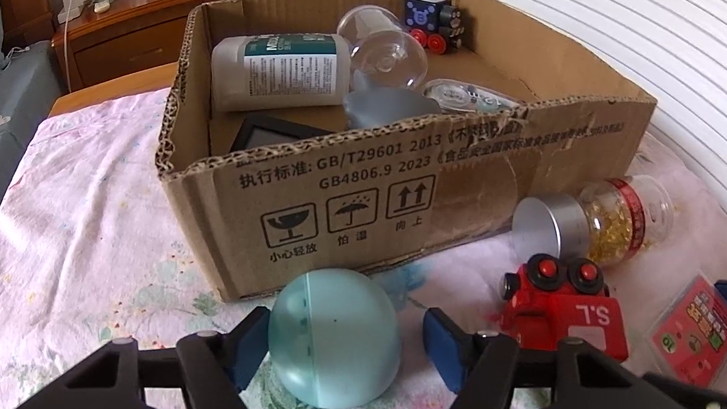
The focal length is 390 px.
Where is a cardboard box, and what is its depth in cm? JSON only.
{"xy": [354, 197], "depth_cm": 14.3}
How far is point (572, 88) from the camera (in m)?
0.23
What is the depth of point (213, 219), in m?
0.13
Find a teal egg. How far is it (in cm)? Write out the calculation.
Pixel: (336, 338)
Opposite edges: (269, 339), (400, 339)
Size in pixels = 400 − 269 = 131 px
Actual size ≈ 4.6 cm
Depth = focal length × actual size ÷ size in pixels = 390 × 4.6 ÷ 131 = 13.7 cm
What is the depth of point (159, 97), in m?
0.30
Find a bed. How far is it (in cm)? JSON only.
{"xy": [67, 249], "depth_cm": 18.7}
